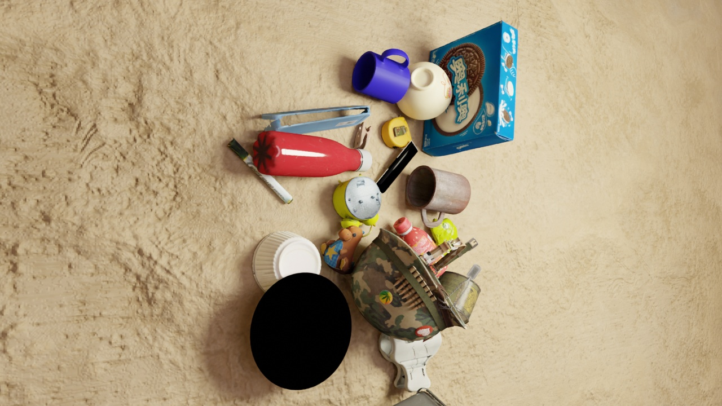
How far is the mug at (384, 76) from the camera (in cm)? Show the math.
Opposite edges: (351, 76), (410, 76)
Physical span ≈ 11.4 cm
Apparent span = 410 - 351 = 59 px
Focal length ≈ 520 px
Distance = focal length · physical span / apparent span = 520 · 11.4 / 59 = 100.5 cm
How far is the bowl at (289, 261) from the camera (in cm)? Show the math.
Opposite edges: (252, 270), (317, 249)
Physical span ≈ 11.6 cm
Apparent span = √((317 - 252)² + (270 - 249)²) = 68 px
Distance = focal length · physical span / apparent span = 520 · 11.6 / 68 = 88.7 cm
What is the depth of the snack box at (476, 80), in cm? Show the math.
Opposite edges: (474, 32), (467, 150)
Physical span ≈ 24.4 cm
Apparent span = √((474 - 467)² + (150 - 32)²) = 118 px
Distance = focal length · physical span / apparent span = 520 · 24.4 / 118 = 107.5 cm
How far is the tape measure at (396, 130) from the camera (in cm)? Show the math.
Opposite edges: (399, 116), (399, 148)
Physical span ≈ 6.4 cm
Apparent span = 148 - 116 = 32 px
Distance = focal length · physical span / apparent span = 520 · 6.4 / 32 = 104.0 cm
